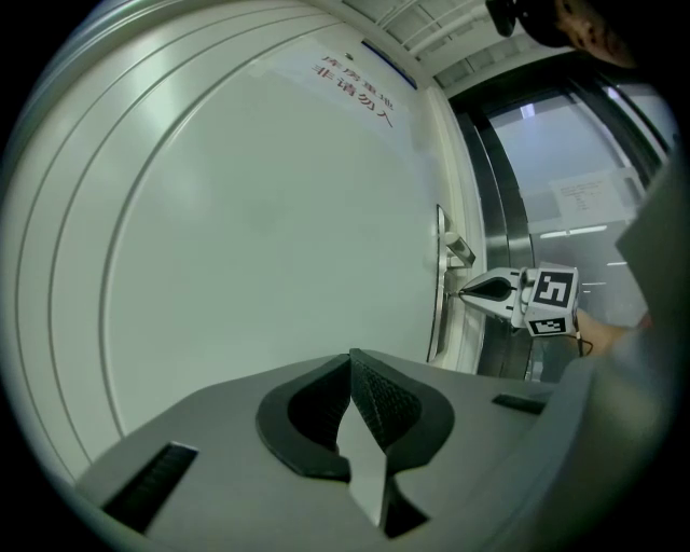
How far from point (202, 209) is the plate near (441, 281)? That's roughly 37.0 cm.
depth check: the plate near (441, 281) vs point (314, 264), which is farther It would be the plate near (441, 281).
Which of the two, point (372, 254) or point (433, 339), is further from the camera? That would be point (433, 339).
Work out how far point (320, 181) is from the camera's viewpoint. Estimated at 16.3 cm.
camera to point (262, 223) distance pls It's 13.0 cm away.
